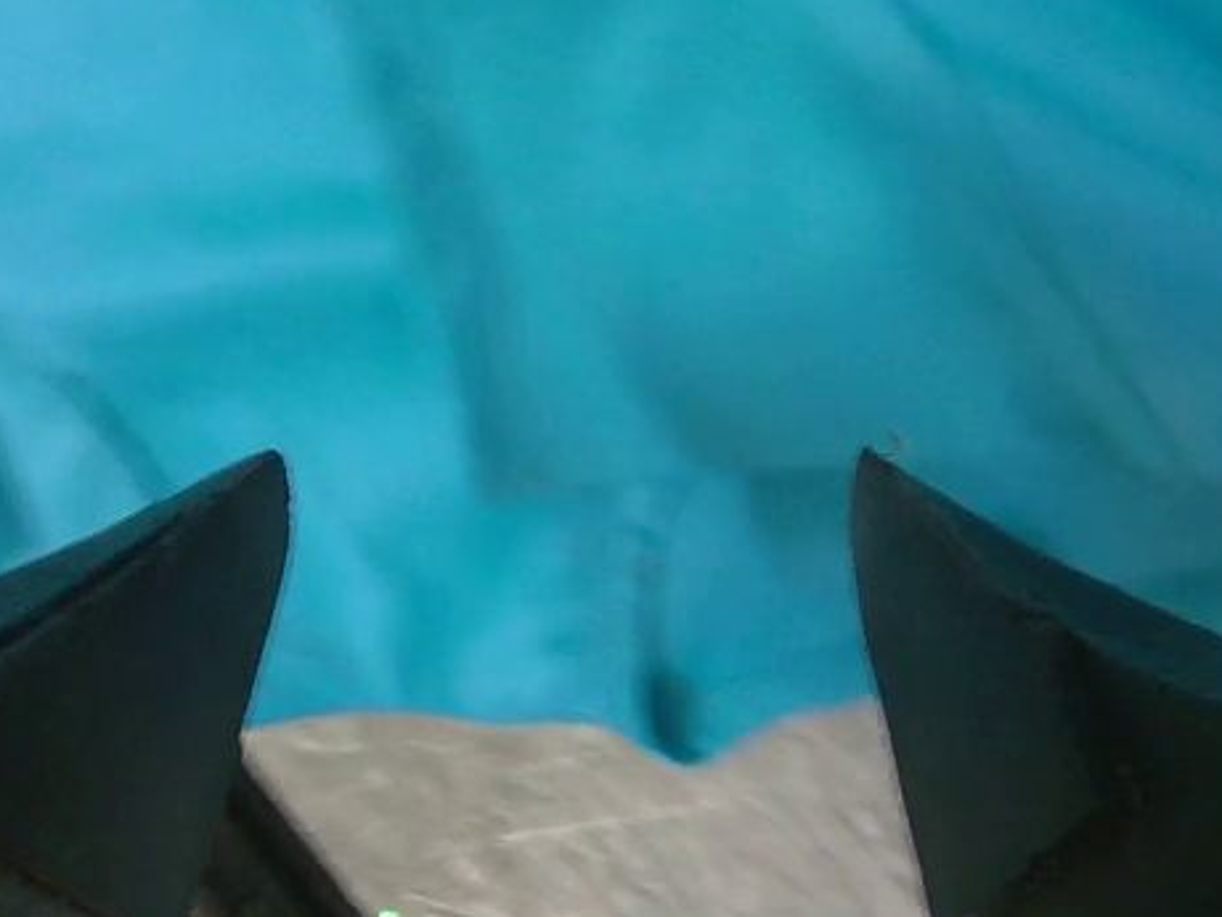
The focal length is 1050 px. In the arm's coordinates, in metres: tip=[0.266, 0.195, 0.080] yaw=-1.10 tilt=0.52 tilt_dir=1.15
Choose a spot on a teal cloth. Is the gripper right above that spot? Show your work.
Teal cloth: at (565, 131)
Where the gripper would land: (688, 305)
Gap right in the image ≈ -0.024 m
Gap up in the image ≈ 0.031 m
Image right, in the arm's axes = (cos(yaw), sin(yaw)) = (cos(-1.10), sin(-1.10)) = (0.454, -0.891)
Image up, in the arm's axes = (-sin(yaw), cos(yaw)) = (0.891, 0.454)
Move = gap right · image right + gap up · image up = -0.024 · (0.454, -0.891) + 0.031 · (0.891, 0.454) = (0.017, 0.035) m
New position = tip + move = (0.266, 0.195) + (0.017, 0.035) = (0.283, 0.230) m
Length of the move = √(0.017² + 0.035²) = 0.039 m
Lined up (within 0.02 m)? 0.039 ≥ 0.02, so no
